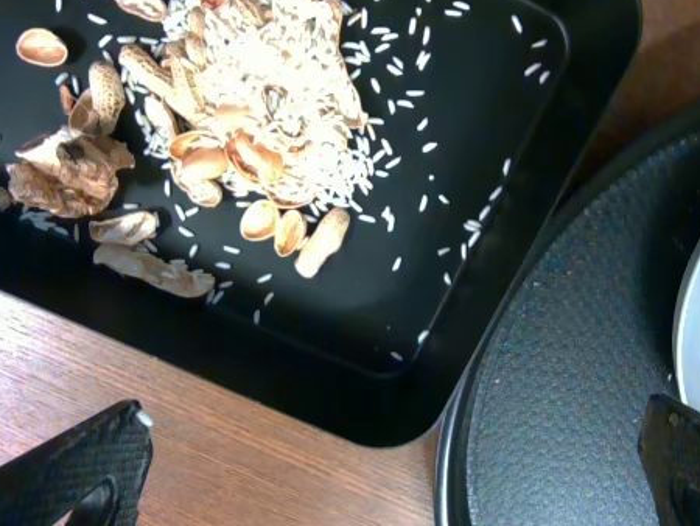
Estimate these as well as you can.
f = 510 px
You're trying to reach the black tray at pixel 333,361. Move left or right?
The black tray at pixel 333,361? left.
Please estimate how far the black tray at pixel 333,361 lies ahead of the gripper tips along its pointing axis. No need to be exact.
Looks like 0.11 m.
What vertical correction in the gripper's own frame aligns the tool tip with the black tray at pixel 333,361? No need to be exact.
Go 0.07 m down.
